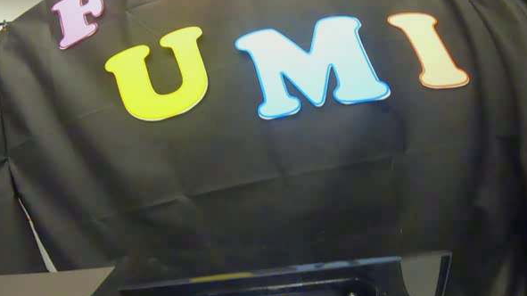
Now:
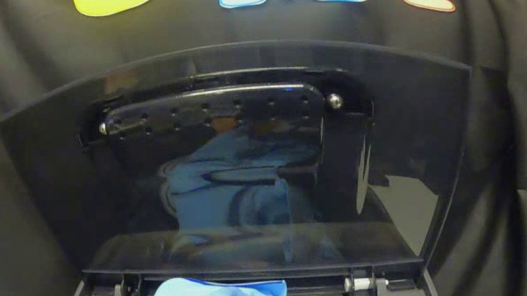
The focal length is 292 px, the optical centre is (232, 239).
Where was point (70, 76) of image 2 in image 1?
[132, 186]
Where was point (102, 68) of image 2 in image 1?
[159, 180]
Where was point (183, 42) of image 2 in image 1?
[230, 156]
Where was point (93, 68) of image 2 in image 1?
[151, 179]
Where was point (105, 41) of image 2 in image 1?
[159, 150]
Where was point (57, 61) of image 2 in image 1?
[117, 169]
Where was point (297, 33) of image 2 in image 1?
[330, 143]
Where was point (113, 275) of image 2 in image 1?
out of view
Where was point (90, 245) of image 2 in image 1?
out of view
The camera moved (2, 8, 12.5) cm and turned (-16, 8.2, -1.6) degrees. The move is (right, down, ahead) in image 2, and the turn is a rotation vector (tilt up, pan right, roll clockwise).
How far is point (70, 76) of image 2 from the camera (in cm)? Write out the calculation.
In image 1: (132, 186)
Lens distortion: too large to triangulate
Depth by eye ≈ 59.8 cm
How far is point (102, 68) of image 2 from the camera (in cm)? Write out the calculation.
In image 1: (159, 180)
Lens distortion: too large to triangulate
Depth by eye ≈ 60.0 cm
